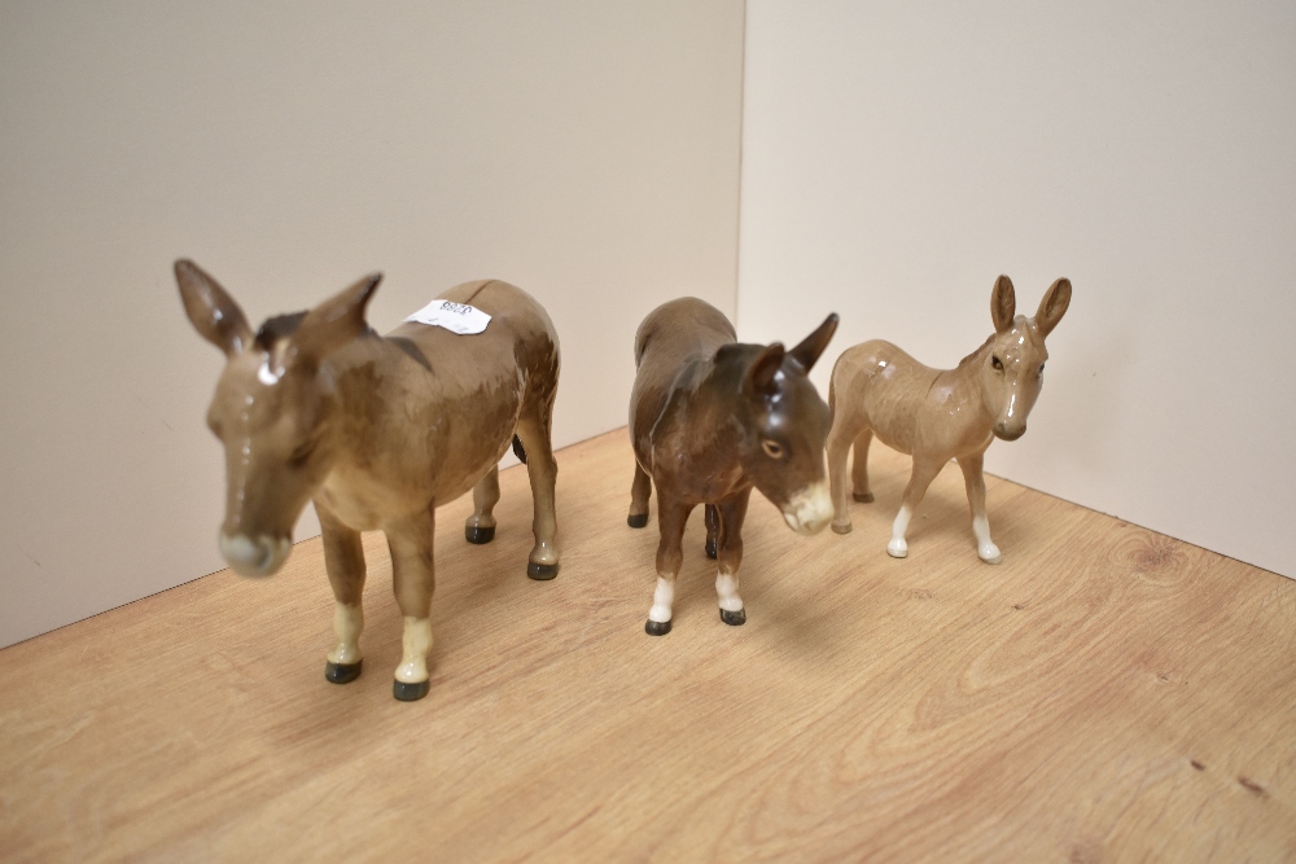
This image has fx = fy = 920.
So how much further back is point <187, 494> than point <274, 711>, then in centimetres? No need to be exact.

Approximately 7 cm.

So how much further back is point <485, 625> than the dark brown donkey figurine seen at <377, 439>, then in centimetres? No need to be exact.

Approximately 8 cm.

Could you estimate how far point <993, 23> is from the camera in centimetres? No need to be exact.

Approximately 45 cm.

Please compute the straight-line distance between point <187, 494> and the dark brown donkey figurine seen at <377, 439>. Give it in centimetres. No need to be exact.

Approximately 16 cm.

